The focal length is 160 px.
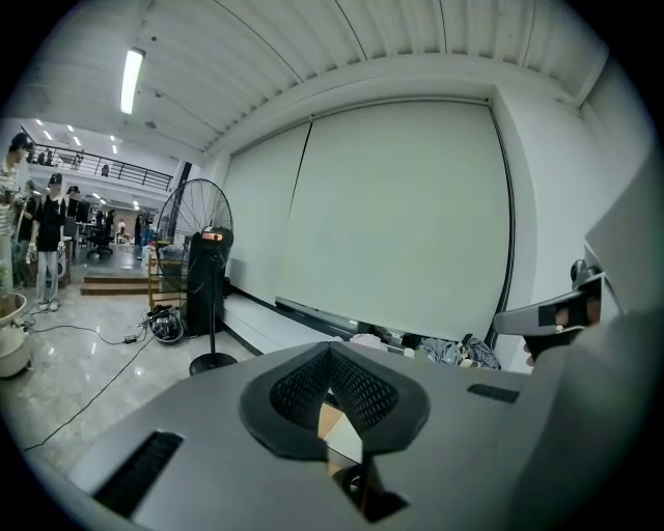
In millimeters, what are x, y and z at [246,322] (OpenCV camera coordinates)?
(-763, 477, 1273)

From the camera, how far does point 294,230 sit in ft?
4.152

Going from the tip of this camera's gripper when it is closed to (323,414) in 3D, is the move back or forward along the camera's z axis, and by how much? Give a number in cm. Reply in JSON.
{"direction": "forward", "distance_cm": 31.6}

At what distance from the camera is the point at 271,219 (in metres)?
1.397

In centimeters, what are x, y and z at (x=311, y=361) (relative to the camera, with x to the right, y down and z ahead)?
(-1.1, 5.5, 8.5)

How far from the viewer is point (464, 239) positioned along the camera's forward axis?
0.735 m

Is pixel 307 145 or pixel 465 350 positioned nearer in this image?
pixel 465 350

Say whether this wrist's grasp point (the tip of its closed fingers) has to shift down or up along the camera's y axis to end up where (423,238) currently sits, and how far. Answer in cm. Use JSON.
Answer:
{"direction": "up", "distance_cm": 23.9}

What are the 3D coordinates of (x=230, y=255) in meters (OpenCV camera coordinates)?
(-1.229, -0.167, 1.728)

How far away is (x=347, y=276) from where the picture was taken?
1.050m

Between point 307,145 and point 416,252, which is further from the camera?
point 307,145

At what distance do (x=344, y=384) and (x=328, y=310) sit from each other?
1.051 meters

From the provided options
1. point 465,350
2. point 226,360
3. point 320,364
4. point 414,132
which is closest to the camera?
point 320,364

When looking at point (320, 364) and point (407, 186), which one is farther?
point (407, 186)

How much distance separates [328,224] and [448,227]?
79.4 cm

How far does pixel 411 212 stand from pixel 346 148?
747 mm

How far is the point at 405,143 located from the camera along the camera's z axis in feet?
2.847

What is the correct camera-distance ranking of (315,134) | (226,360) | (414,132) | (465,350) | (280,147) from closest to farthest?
1. (465,350)
2. (414,132)
3. (226,360)
4. (315,134)
5. (280,147)

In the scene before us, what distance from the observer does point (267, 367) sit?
7.3 cm

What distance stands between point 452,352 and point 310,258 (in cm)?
106.3

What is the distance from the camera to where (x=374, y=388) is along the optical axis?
66mm

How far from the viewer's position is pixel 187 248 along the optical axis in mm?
1116

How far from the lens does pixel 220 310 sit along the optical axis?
1.432m

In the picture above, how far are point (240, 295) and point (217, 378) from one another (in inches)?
76.73

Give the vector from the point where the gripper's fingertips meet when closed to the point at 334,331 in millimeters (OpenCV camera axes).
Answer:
(19, 433, 1063)

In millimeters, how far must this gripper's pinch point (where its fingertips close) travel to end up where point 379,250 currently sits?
916

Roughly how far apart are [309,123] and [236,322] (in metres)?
2.137
